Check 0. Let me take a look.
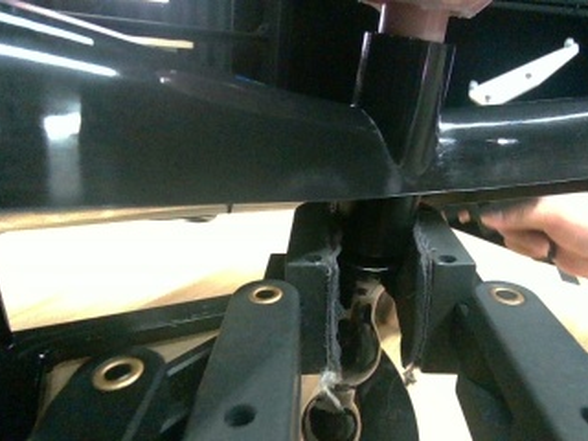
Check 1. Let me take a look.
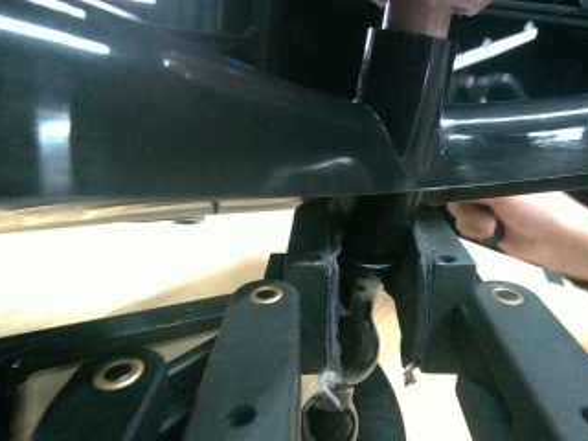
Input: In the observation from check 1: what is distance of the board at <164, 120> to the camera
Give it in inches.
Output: 2.3 inches.
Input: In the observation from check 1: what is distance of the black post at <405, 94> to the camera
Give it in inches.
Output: 3.0 inches.
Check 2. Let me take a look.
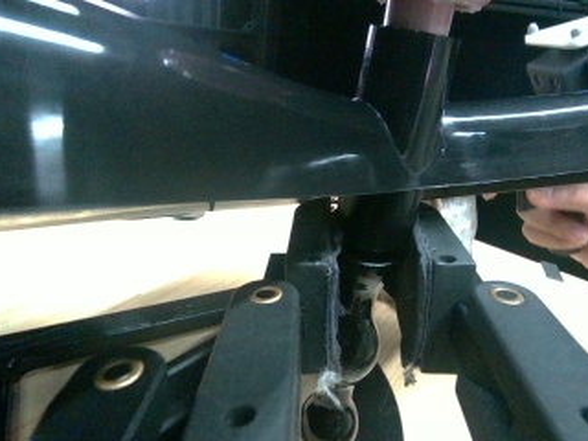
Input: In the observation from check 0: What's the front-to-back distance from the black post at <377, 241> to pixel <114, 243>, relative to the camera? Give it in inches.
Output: 13.8 inches.
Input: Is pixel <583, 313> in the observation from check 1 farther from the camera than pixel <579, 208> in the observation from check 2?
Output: Yes.
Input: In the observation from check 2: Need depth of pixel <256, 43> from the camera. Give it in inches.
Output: 56.3 inches.
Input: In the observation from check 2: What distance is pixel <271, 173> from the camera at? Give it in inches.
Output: 2.7 inches.
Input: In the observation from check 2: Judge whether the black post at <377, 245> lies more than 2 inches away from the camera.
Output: Yes.
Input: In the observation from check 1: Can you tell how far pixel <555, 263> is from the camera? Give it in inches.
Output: 12.5 inches.
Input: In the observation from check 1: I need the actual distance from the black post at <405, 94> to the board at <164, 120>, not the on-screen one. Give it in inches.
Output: 1.8 inches.
